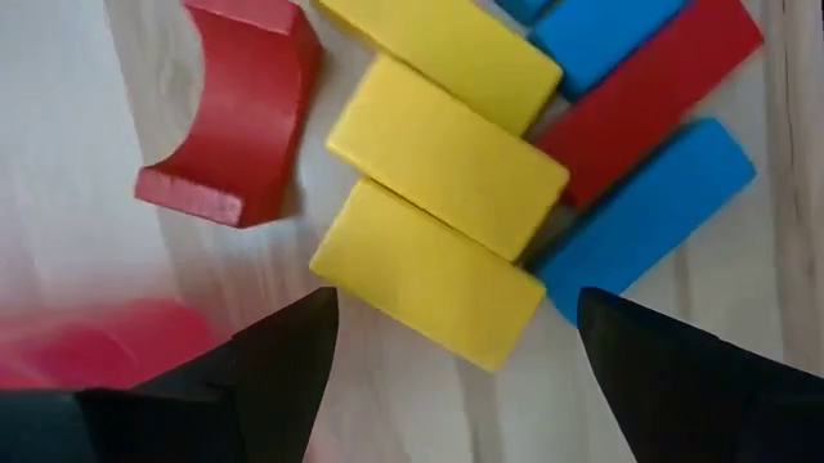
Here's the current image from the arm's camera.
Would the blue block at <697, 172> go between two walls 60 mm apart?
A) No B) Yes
B)
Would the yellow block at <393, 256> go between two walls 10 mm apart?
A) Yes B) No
B)
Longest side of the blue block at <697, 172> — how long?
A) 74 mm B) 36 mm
A)
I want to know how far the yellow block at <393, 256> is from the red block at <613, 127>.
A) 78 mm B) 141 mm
A)
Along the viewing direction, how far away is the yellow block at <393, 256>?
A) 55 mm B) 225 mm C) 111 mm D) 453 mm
C)
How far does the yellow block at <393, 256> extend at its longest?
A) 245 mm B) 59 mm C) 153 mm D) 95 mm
B)
